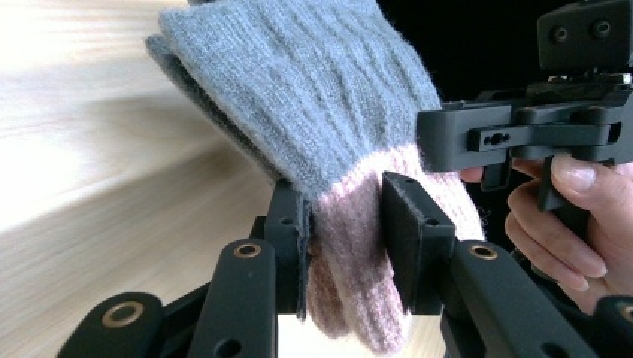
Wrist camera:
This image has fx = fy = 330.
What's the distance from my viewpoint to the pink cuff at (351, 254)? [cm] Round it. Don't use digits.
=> nine centimetres
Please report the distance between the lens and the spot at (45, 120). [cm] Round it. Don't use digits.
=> thirteen centimetres
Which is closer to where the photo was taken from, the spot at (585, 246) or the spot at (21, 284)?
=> the spot at (21, 284)
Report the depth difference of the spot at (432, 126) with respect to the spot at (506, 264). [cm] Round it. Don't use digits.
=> six centimetres
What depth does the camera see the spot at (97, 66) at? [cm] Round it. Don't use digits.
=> fifteen centimetres
